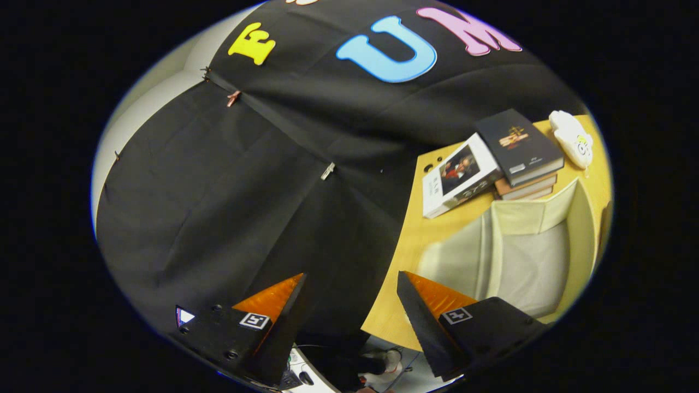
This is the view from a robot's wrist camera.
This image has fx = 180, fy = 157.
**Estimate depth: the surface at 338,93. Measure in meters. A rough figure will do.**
I'd estimate 0.61 m.

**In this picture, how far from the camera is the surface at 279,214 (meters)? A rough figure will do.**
0.74 m or so.

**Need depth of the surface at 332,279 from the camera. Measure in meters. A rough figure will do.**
Maybe 0.80 m.

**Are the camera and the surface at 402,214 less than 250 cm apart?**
yes

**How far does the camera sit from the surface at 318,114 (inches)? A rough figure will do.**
Approximately 29 in.

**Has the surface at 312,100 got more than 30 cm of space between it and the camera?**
yes

